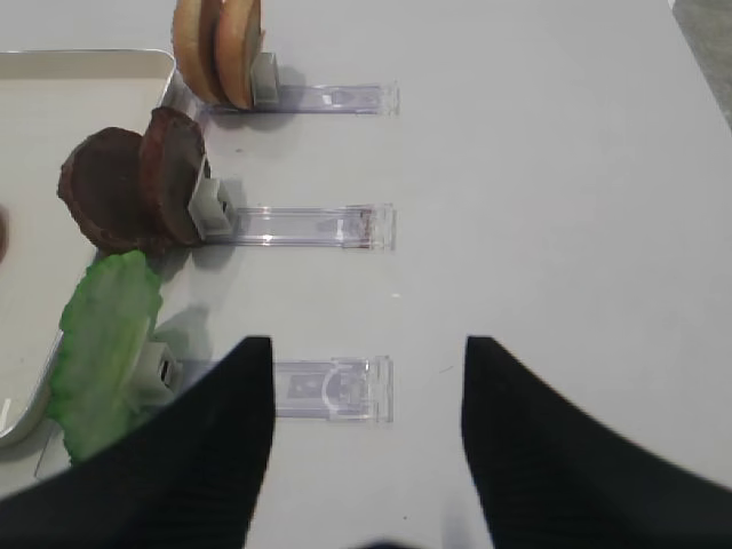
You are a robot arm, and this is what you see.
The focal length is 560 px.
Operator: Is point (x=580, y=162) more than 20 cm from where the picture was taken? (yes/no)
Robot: yes
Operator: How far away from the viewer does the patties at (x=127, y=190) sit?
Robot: 37.2 cm
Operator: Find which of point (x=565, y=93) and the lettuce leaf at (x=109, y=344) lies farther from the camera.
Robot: point (x=565, y=93)
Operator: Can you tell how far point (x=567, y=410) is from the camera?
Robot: 8.8 cm
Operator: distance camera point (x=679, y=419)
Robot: 32.0 cm
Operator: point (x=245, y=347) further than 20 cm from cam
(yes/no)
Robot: no
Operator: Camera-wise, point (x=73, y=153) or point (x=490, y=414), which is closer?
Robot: point (x=490, y=414)
